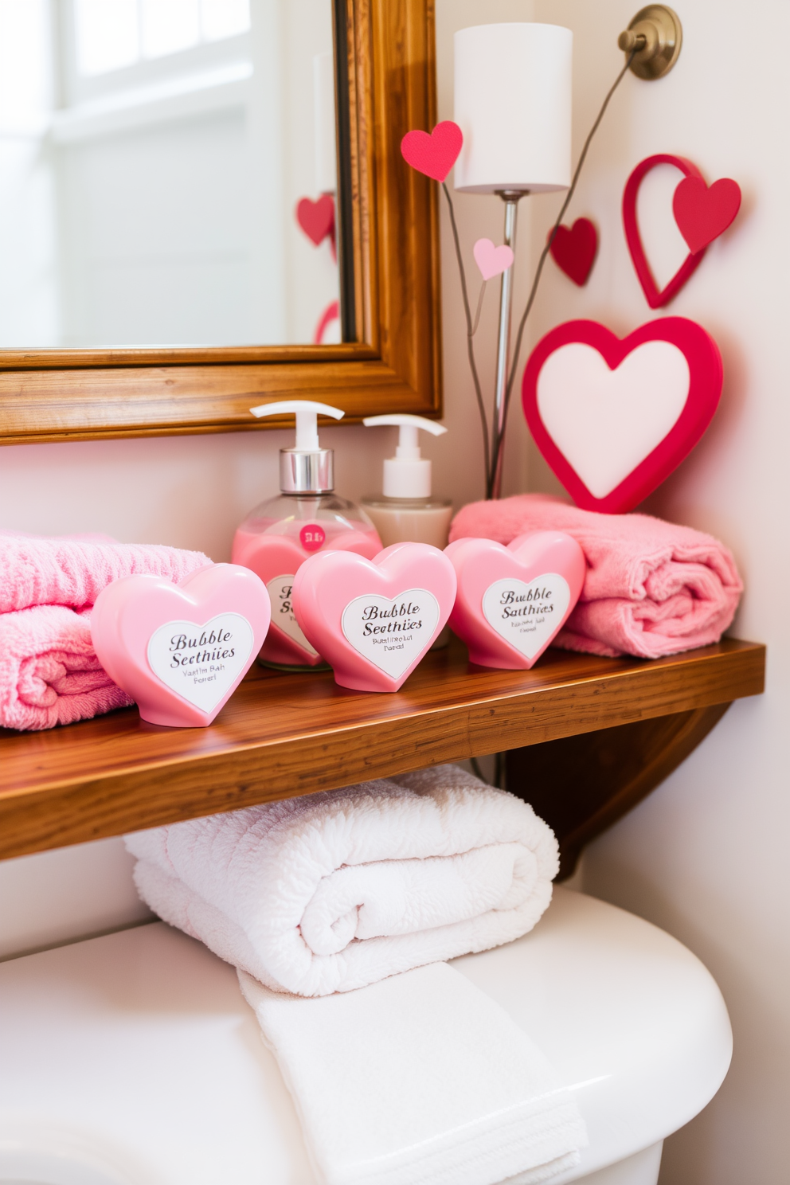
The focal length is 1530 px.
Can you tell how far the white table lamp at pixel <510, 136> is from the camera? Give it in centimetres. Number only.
105.5

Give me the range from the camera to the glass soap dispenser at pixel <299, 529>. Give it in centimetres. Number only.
101.5

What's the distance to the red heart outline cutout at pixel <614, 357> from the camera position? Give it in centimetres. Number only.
110.6

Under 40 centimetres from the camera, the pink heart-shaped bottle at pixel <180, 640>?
No

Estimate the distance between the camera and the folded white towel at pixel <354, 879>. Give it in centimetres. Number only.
95.5

